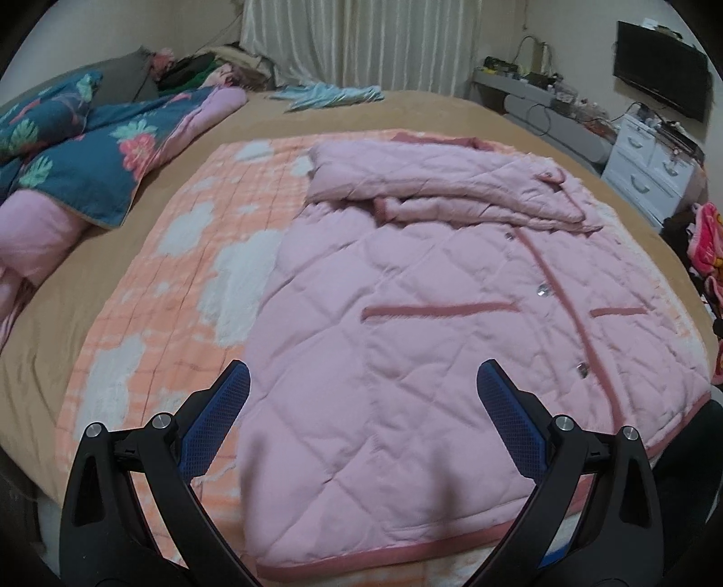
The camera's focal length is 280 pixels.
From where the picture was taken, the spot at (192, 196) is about 44 centimetres away.
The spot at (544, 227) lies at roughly 35 centimetres from the camera.
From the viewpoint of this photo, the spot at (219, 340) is 23 centimetres away.
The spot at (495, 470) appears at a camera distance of 13 centimetres.
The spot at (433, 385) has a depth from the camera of 17 centimetres.
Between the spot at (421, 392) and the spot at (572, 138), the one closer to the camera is the spot at (421, 392).
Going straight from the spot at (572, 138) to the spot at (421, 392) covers 198 centimetres.
